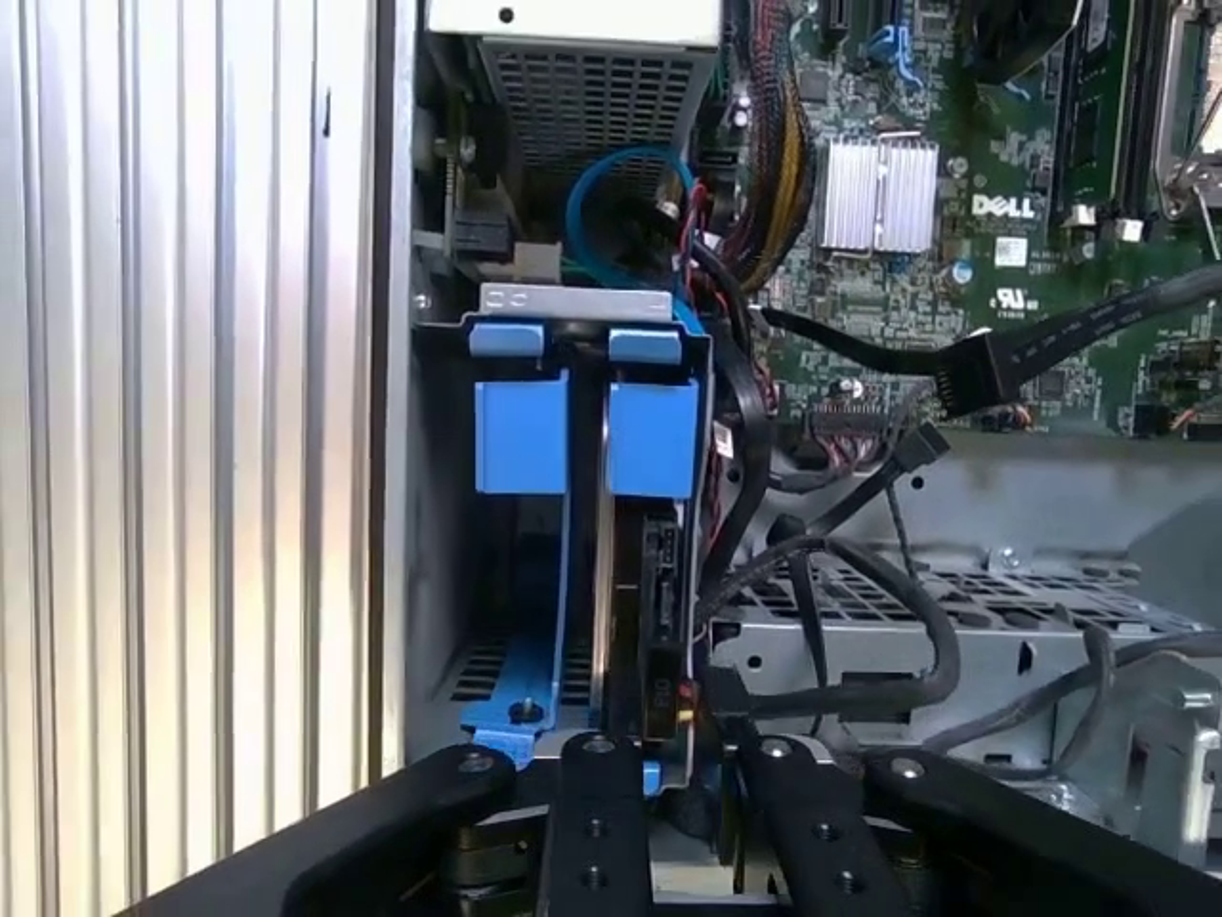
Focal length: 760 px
The estimated width of the connector @ <978, 381> is 0.5 inches.
